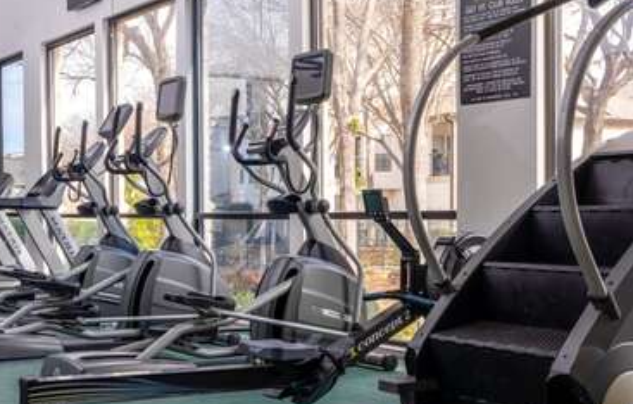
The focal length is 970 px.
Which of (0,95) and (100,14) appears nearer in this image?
(100,14)

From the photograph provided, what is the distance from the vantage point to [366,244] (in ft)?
20.8

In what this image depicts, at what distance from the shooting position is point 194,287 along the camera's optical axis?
19.6ft

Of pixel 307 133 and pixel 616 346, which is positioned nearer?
pixel 616 346

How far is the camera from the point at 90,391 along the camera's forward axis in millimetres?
3403

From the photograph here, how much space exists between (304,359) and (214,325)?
836 millimetres

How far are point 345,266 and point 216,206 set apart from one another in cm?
296

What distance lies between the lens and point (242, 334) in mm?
6274

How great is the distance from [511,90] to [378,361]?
1618 mm

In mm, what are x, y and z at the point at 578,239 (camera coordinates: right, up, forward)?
(696, -99, 2568)

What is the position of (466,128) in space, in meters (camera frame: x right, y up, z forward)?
(0.84, 0.41, 5.40)

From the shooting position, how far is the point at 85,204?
23.0ft

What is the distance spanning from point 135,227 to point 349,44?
3336 mm

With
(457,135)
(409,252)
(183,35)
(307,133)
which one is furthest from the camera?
(183,35)

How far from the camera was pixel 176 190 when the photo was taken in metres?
8.20

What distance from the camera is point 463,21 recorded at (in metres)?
5.38

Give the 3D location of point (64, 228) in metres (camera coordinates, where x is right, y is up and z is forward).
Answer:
(-2.04, -0.22, 7.80)

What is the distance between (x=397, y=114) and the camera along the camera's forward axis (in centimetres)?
616

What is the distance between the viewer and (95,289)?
247 inches

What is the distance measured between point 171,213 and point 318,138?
116 cm

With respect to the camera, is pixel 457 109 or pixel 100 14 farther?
pixel 100 14

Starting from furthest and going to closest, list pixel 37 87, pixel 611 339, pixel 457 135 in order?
pixel 37 87, pixel 457 135, pixel 611 339

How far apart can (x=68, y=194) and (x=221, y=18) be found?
3.35m
